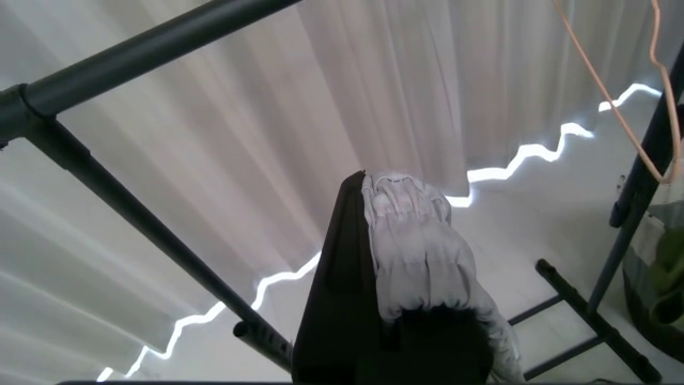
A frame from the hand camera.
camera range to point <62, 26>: 71.9 cm
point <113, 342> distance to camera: 135.1 cm
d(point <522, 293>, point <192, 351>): 124.5 cm
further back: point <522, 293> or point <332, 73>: point <522, 293>
